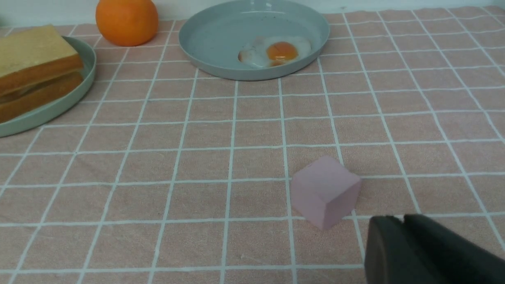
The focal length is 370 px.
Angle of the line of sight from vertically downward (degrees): 48
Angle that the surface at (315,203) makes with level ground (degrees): 90
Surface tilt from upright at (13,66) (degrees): 86
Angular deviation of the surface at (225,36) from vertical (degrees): 89
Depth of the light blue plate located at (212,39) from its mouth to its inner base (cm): 1.5
